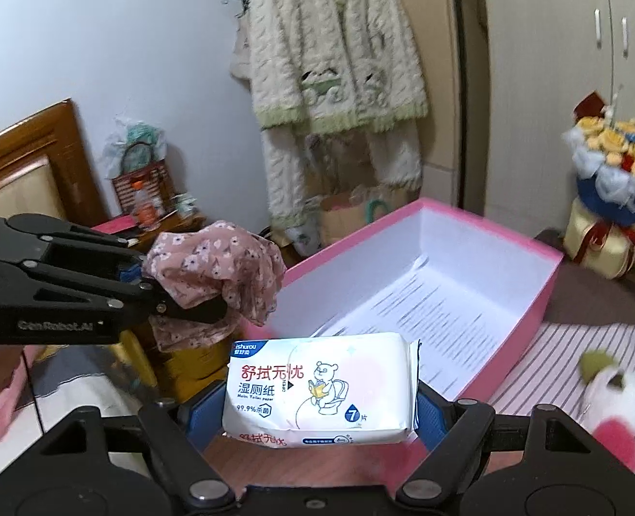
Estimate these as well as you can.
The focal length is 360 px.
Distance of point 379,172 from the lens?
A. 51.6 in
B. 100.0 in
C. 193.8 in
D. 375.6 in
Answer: A
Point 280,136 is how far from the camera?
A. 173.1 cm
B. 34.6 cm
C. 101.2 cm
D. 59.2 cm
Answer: C
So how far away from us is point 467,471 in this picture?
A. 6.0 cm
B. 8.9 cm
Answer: A
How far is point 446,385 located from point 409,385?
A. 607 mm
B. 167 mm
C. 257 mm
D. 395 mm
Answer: C
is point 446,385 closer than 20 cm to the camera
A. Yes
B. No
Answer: B
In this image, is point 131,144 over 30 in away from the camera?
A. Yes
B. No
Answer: A
